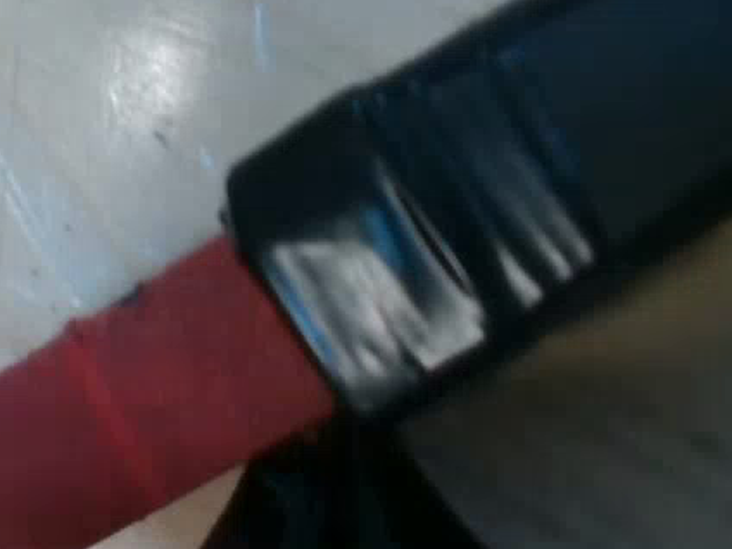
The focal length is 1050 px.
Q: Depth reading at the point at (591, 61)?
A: Estimated at 9 cm.
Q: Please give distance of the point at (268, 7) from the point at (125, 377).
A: I'd say 4 cm.
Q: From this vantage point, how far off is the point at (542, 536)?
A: Depth: 12 cm.
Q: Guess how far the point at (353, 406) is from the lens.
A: 10 cm.
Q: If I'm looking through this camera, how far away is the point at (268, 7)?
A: 11 cm.
